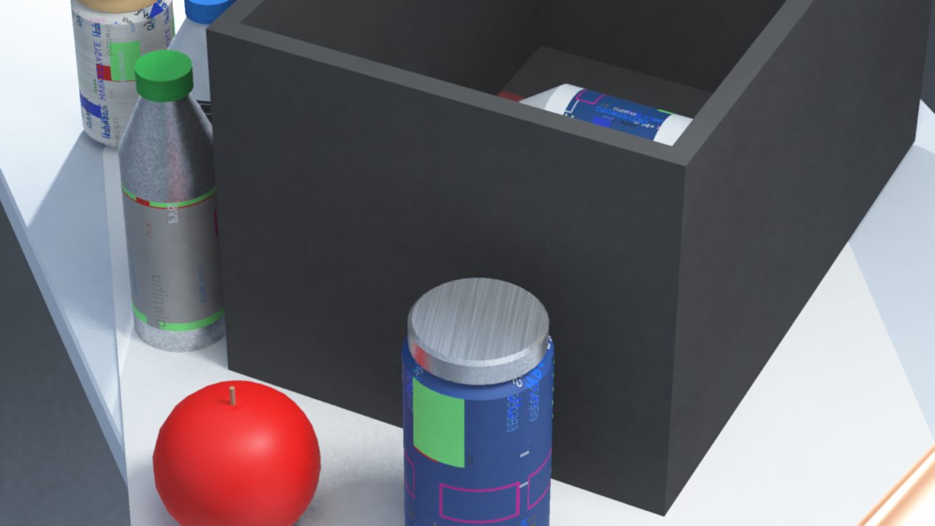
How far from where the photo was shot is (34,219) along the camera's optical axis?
5.313 ft

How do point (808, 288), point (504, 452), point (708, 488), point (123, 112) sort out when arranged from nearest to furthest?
point (504, 452), point (708, 488), point (808, 288), point (123, 112)

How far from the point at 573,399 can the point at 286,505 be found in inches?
6.12

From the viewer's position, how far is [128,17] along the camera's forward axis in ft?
5.29

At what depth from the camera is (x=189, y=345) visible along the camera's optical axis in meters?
1.51

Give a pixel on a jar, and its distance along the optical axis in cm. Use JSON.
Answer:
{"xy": [477, 407], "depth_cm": 129.4}

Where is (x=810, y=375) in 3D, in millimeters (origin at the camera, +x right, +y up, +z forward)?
(187, -62, 1502)

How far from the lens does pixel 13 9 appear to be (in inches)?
71.03

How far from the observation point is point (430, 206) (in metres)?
1.37

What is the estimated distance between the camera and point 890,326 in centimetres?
154.1

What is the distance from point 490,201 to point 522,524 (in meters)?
0.16

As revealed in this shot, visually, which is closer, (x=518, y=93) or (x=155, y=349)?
(x=155, y=349)

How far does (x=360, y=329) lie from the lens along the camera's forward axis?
1439mm

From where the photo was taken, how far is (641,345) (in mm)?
1354

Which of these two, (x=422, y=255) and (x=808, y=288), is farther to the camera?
(x=808, y=288)

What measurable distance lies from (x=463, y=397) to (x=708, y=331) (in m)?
0.16

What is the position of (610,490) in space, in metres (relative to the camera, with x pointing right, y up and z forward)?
(0.074, -0.117, 1.420)

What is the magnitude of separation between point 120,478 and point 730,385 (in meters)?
1.11
